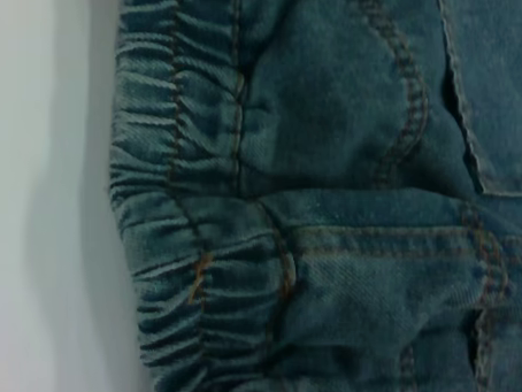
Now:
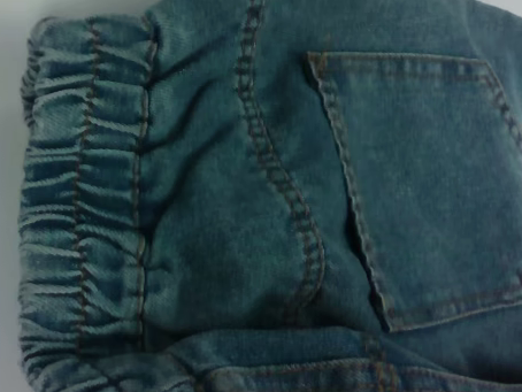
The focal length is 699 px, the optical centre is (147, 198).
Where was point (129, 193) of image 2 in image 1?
[229, 29]
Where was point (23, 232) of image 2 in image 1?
[120, 59]
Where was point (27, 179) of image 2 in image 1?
[126, 4]
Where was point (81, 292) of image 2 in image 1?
[175, 125]
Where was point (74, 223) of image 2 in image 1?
[171, 54]
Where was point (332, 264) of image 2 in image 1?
[434, 116]
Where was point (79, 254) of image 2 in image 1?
[176, 86]
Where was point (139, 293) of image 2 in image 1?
[236, 131]
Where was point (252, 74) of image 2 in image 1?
out of view
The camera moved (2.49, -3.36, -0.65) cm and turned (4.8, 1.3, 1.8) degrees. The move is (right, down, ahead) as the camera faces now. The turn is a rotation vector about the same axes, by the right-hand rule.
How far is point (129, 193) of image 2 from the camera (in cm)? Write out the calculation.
In image 1: (229, 29)
Lens distortion: small
Corrected for the turn = (229, 29) rotated by (-4.8, -1.3, -1.8) degrees = (207, 88)
Disparity in y = 88 − 193 = -105 px
Pixels from centre = 88 − 198 = -110 px
Depth = (focal length × move down − pixels from centre × move ahead) / disparity = (699 × (-3.36) − (-110) × (-0.65)) / (-105) = (-2348.64 − 71.5) / (-105) = -2420.14 / (-105) = 23.0 cm
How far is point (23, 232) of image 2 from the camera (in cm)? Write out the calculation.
In image 1: (120, 59)
Lens distortion: small
Corrected for the turn = (120, 59) rotated by (-4.8, -1.3, -1.8) degrees = (101, 120)
Disparity in y = 120 − 232 = -112 px
Pixels from centre = 120 − 198 = -78 px
Depth = (focal length × move down − pixels from centre × move ahead) / disparity = (699 × (-3.36) − (-78) × (-0.65)) / (-112) = (-2348.64 − 50.7) / (-112) = -2399.34 / (-112) = 21.4 cm
